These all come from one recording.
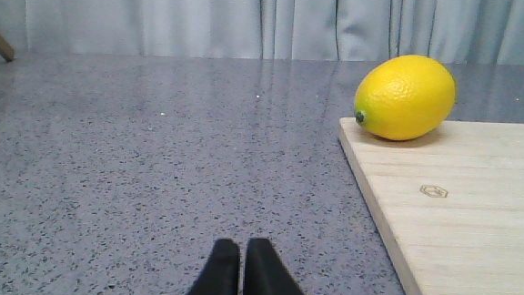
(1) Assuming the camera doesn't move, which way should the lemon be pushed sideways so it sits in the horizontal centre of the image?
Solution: left
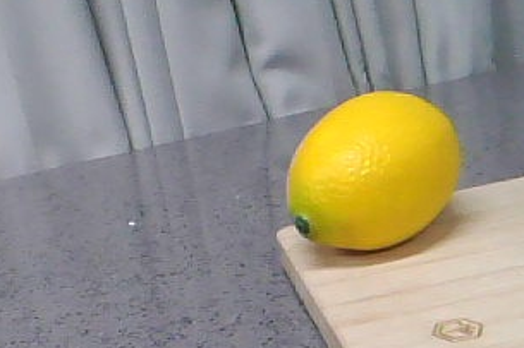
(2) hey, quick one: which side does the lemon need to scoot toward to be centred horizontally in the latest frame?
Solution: left
